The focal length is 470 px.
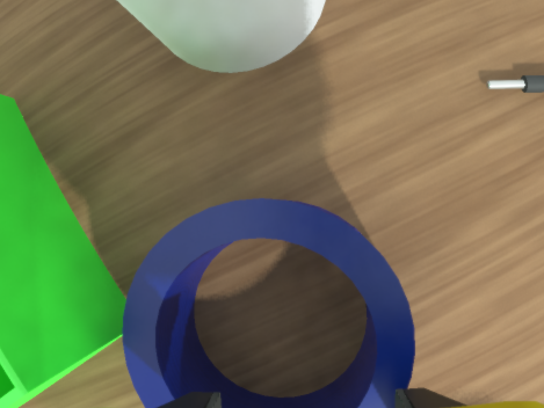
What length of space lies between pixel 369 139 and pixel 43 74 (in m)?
0.164

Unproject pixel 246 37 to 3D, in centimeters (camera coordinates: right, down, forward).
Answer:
(-1.0, -6.0, 16.0)

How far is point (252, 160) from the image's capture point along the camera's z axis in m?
0.198

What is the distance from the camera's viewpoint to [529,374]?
0.182 meters

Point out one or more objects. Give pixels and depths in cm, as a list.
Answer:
- plug (534,84): 17.5 cm

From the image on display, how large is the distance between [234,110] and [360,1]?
2.93 inches

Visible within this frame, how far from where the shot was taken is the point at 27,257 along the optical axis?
0.513 feet

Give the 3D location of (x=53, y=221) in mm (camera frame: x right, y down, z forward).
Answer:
(-95, 7, 189)

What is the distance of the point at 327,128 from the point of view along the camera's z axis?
0.194 m

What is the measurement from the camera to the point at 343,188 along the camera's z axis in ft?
0.634

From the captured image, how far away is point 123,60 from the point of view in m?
0.206

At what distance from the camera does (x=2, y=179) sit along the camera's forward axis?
16.9 cm

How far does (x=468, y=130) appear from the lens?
186 mm
